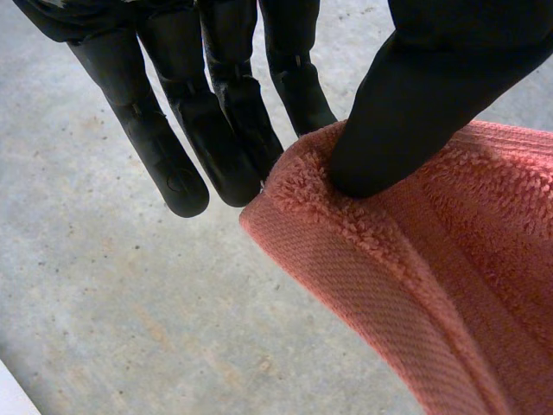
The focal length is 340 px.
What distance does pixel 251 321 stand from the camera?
63.0cm

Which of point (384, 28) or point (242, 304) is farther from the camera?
point (384, 28)

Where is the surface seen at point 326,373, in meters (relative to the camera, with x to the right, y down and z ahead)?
(0.087, 0.292, 0.605)

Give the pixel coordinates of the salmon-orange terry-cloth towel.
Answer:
(432,286)

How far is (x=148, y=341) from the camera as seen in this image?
61.4 cm

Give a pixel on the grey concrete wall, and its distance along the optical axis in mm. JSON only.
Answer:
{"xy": [104, 286], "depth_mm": 641}

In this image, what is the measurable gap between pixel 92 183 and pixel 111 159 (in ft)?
0.21

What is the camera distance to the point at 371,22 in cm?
86.3

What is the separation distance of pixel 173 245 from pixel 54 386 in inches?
12.23

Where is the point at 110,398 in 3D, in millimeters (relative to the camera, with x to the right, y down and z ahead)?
(-290, 326, 584)

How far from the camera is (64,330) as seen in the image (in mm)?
616

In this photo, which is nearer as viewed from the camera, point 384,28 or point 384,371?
point 384,371

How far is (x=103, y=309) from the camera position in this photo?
62.8 centimetres

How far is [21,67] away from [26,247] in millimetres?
443

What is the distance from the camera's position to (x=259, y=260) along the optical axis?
66.5cm

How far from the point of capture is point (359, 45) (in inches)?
33.01

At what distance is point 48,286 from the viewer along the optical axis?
639 millimetres

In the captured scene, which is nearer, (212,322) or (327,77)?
(212,322)

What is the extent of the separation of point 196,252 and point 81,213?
0.25 m
